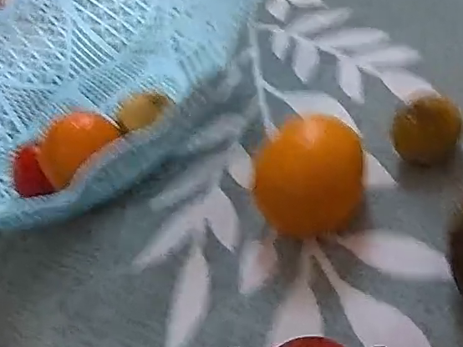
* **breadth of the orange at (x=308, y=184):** 3.7 cm
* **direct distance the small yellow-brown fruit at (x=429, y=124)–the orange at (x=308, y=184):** 5.1 cm
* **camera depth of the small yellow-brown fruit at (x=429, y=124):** 17.9 cm
